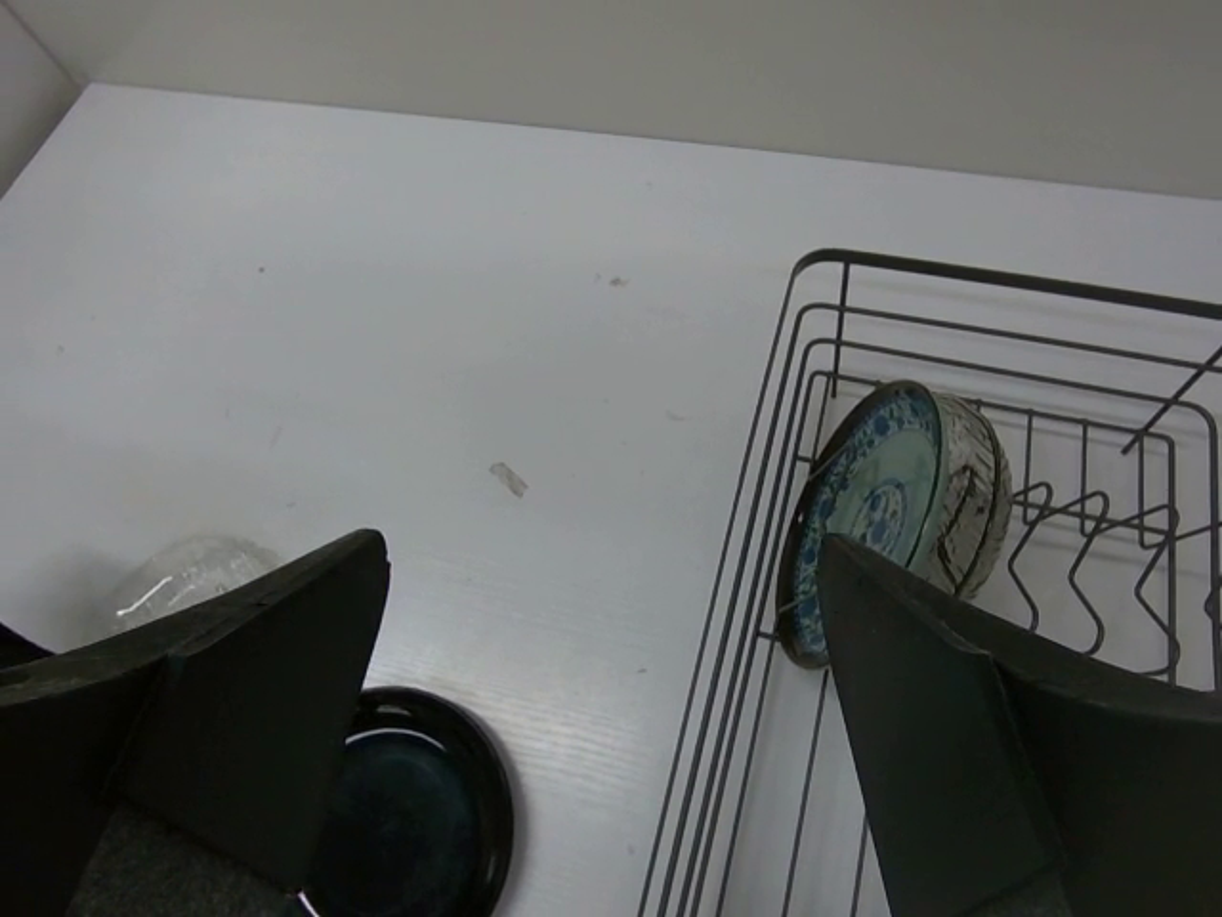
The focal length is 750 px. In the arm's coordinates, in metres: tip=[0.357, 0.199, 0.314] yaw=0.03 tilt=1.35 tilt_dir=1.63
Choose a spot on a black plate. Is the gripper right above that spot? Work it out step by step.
Black plate: at (417, 835)
Spot straight below the gripper: (691, 733)
Offset right in the image ~ -0.148 m
Offset up in the image ~ -0.052 m
Image right, in the arm's axes = (cos(yaw), sin(yaw)) = (cos(0.03), sin(0.03)) = (1.000, 0.030)
Image up, in the arm's axes = (-sin(yaw), cos(yaw)) = (-0.030, 1.000)
Move = offset right * image right + offset up * image up = -0.148 * (1.000, 0.030) + (-0.052) * (-0.030, 1.000) = (-0.146, -0.056) m
Goal = tip + move = (0.357, 0.199) + (-0.146, -0.056) = (0.211, 0.143) m
Length of the move = sqrt((-0.146)**2 + (-0.056)**2) = 0.156 m
Lined up (within 0.02 m)? 0.156 >= 0.02, so no
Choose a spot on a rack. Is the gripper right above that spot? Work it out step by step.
Rack: at (1104, 425)
Spot straight below the gripper: (691, 733)
Offset right in the image ~ 0.257 m
Offset up in the image ~ 0.173 m
Image right, in the arm's axes = (cos(yaw), sin(yaw)) = (cos(0.03), sin(0.03)) = (1.000, 0.030)
Image up, in the arm's axes = (-sin(yaw), cos(yaw)) = (-0.030, 1.000)
Move = offset right * image right + offset up * image up = 0.257 * (1.000, 0.030) + 0.173 * (-0.030, 1.000) = (0.252, 0.181) m
Goal = tip + move = (0.357, 0.199) + (0.252, 0.181) = (0.609, 0.380) m
Length of the move = sqrt(0.252**2 + 0.181**2) = 0.310 m
Lined up (within 0.02 m)? 0.310 >= 0.02, so no
